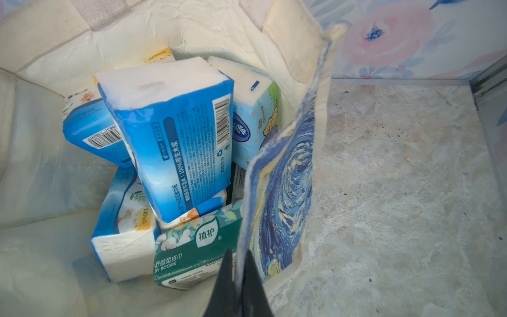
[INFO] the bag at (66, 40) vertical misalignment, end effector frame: up by 4.2 in
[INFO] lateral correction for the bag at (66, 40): left by 6.6 in
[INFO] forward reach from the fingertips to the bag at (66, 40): 5.2 in
